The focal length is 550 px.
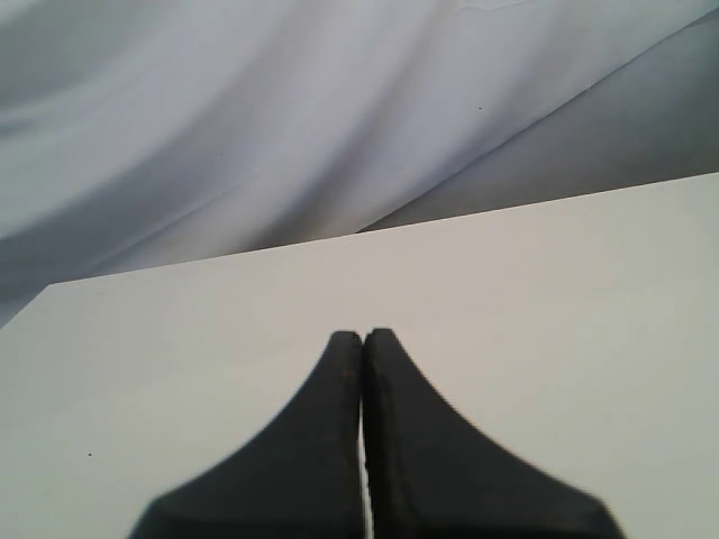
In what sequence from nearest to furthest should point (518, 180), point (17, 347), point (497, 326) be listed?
point (497, 326) → point (17, 347) → point (518, 180)

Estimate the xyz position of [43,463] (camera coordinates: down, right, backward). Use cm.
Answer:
(17.6, -25.3, -44.9)

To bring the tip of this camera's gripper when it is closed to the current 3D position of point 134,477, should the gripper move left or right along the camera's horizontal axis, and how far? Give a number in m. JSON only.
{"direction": "left", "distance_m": 0.167}

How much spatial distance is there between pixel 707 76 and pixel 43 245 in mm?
1150

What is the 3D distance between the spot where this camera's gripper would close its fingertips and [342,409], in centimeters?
3.8

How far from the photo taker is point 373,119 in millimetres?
911

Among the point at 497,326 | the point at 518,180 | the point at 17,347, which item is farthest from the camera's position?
the point at 518,180

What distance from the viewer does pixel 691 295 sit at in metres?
0.46

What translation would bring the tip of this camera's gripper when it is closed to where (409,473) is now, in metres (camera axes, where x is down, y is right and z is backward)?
(-0.006, 0.004, 0.056)

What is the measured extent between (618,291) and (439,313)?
15.6 cm

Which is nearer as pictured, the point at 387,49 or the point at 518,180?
the point at 387,49

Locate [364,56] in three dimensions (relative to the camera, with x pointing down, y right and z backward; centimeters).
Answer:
(-29.7, 1.1, -87.7)

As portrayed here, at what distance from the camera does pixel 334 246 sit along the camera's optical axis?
70.0 cm

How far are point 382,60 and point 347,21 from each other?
78 millimetres

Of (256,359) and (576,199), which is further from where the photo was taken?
(576,199)

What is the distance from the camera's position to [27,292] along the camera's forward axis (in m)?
1.03

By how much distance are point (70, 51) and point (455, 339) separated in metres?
0.78

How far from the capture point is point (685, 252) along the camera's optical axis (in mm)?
524

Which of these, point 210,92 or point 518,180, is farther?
point 518,180

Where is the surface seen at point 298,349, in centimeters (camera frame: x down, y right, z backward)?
(9.8, -5.5, -51.4)

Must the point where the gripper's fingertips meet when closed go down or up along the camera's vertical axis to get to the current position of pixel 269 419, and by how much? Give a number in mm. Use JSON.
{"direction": "down", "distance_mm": 106}

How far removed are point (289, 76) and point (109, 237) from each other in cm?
43.5

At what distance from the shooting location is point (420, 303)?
21.20 inches

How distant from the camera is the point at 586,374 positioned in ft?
1.33

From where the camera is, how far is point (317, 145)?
91.8 centimetres

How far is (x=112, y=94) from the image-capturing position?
0.92 metres

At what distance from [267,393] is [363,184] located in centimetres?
55.8
